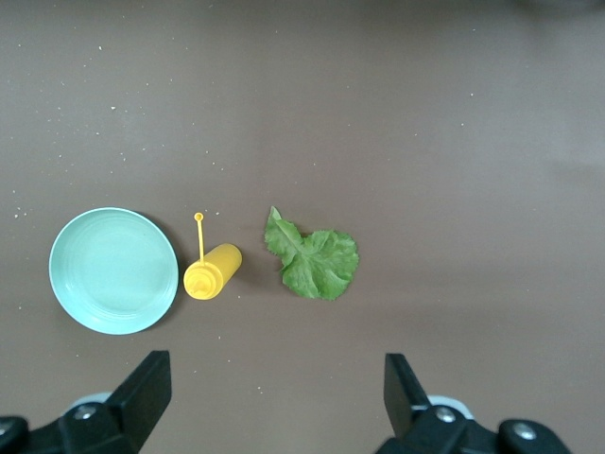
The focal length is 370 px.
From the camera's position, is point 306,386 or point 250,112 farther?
point 306,386

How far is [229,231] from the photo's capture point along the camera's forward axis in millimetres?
573

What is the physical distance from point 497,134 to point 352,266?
0.985 feet

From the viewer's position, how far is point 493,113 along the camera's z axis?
552 mm

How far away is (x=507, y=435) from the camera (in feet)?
0.311

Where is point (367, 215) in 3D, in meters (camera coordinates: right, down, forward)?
(0.097, -0.021, 0.571)

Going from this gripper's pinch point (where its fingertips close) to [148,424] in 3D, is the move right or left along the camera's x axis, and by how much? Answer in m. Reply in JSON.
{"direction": "left", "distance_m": 0.045}

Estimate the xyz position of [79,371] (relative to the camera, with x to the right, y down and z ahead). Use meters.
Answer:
(-0.373, 0.236, 0.600)

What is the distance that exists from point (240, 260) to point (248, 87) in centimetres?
26.2

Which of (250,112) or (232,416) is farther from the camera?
(232,416)

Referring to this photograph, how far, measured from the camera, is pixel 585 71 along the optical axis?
54.6 centimetres

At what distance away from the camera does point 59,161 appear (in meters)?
0.561

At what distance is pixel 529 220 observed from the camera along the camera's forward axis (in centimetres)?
57.0

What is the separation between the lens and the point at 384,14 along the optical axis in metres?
0.537

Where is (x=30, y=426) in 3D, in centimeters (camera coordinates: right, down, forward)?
(-46.1, 33.1, 61.0)

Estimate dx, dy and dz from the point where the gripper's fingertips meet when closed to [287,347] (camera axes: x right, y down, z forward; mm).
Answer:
(-17, 134, 431)

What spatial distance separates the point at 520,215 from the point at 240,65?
0.488 metres

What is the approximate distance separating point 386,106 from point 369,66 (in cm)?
6.4

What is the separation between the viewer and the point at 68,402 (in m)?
0.606

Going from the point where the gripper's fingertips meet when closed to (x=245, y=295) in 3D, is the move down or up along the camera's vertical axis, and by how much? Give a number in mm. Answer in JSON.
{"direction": "down", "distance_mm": 47}

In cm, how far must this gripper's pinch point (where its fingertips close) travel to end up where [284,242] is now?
40.5

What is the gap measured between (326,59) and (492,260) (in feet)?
1.330

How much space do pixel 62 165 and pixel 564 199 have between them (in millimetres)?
783

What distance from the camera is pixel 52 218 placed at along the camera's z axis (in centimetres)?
57.1
